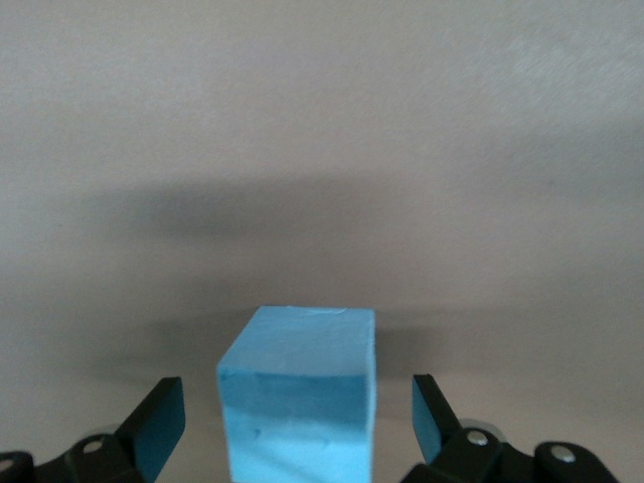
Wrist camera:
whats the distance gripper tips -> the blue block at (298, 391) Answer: 2.3 cm
